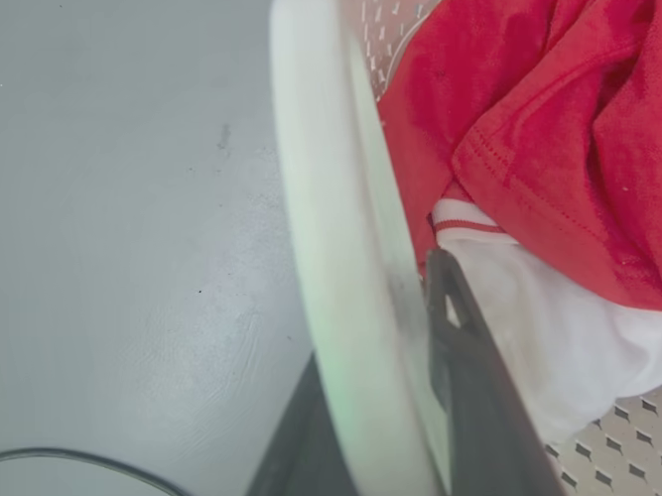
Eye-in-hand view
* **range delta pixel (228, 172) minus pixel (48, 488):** -7cm
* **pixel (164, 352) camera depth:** 43cm
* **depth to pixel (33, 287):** 44cm
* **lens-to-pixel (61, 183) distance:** 42cm
